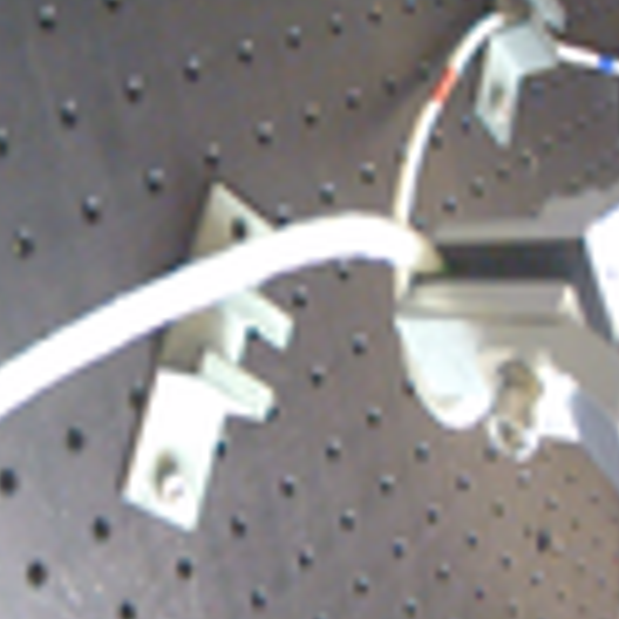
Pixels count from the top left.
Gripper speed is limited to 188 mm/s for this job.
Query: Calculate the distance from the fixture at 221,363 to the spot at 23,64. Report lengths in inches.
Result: My estimate is 3.7 inches.
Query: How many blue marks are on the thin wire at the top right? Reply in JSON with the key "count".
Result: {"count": 1}
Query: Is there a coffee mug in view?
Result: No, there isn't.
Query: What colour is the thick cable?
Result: The thick cable is white.
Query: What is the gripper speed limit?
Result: The gripper speed limit is 188 mm/s.
